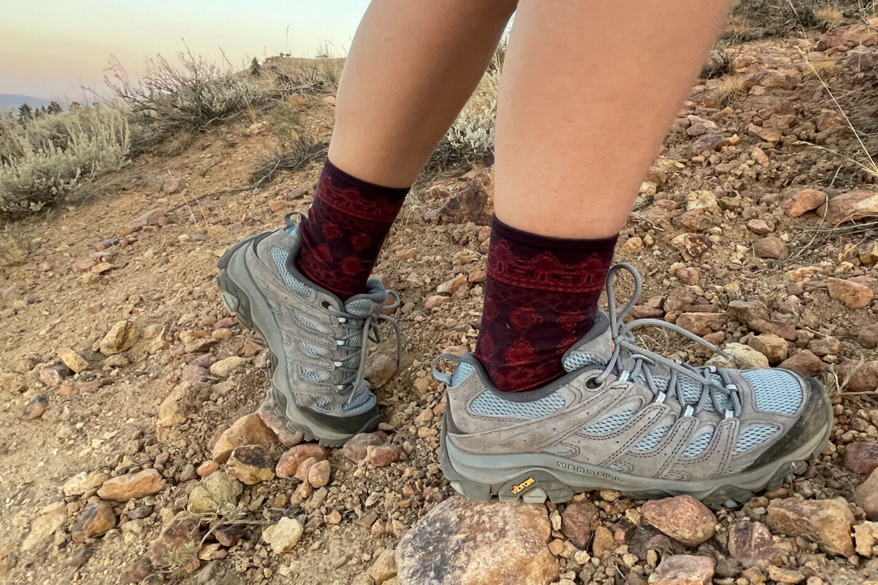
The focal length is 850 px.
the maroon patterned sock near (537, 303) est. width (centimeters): 8.2
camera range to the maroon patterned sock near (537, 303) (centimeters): 60.7
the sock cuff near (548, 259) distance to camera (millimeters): 583
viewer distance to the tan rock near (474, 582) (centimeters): 59.1
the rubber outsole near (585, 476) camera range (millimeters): 647
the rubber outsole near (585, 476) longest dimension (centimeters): 28.4
